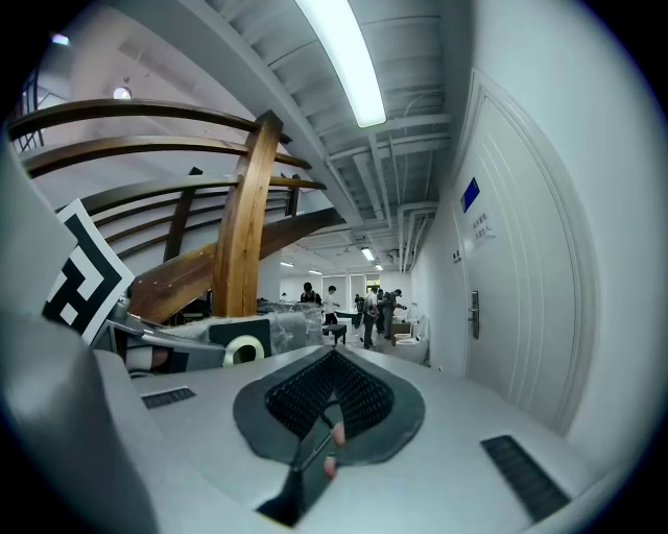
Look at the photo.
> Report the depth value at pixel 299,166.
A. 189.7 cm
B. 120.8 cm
B. 120.8 cm
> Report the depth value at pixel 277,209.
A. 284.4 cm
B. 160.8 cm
A. 284.4 cm
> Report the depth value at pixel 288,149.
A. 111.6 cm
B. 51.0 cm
A. 111.6 cm
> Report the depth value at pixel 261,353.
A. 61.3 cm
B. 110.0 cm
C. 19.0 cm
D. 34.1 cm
C. 19.0 cm
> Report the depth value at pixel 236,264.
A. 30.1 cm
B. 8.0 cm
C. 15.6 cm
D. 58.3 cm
D. 58.3 cm
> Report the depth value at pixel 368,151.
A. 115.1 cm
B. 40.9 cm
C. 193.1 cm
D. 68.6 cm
A. 115.1 cm
